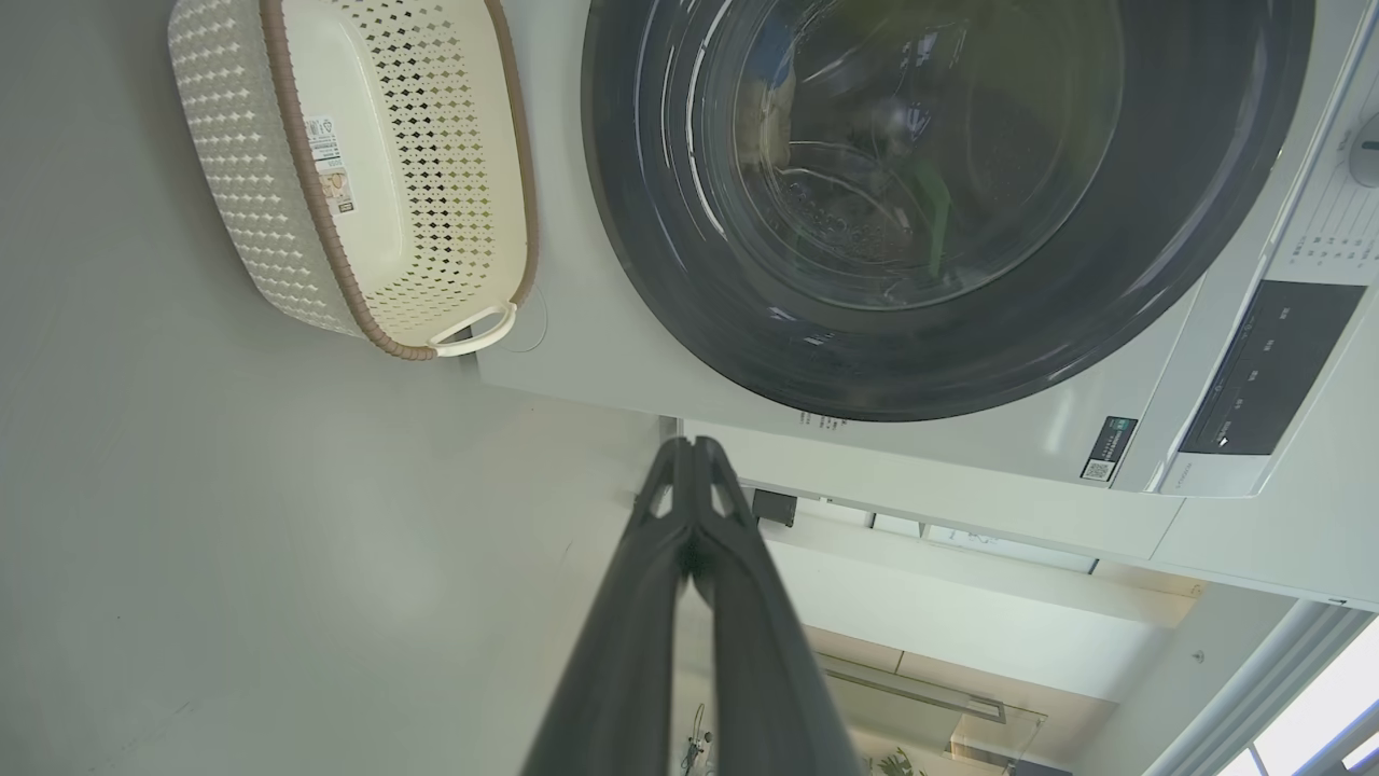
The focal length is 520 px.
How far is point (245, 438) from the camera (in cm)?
41.1
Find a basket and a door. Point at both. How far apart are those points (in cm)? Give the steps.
Basket: at (356, 174), depth ≈ 48.2 cm
Door: at (949, 356), depth ≈ 44.4 cm
Gap across the image ≈ 56.3 cm
Depth gap = 48.2 - 44.4 = 3.8 cm
Straight-line distance = sqrt(gap across the image^2 + depth gap^2) = sqrt(56.3^2 + 3.8^2) = 56.4 cm
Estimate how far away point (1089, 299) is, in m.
0.391
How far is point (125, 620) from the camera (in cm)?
33.5
